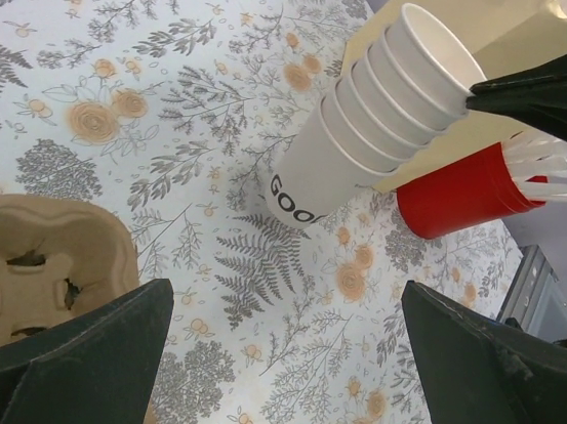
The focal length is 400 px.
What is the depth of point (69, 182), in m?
0.33
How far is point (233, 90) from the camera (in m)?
0.45
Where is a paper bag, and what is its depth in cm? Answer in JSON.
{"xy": [515, 32], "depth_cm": 31.0}
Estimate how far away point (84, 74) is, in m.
0.36
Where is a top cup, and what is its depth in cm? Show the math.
Position in the image: (444, 76)
Opposite edges: (397, 21), (470, 94)
Size in pixels = √((470 − 397)² + (94 − 21)²) = 103 px
True size ≈ 6.4 cm
Depth = focal length × true size / size in pixels = 400 × 6.4 / 103 = 24.9 cm
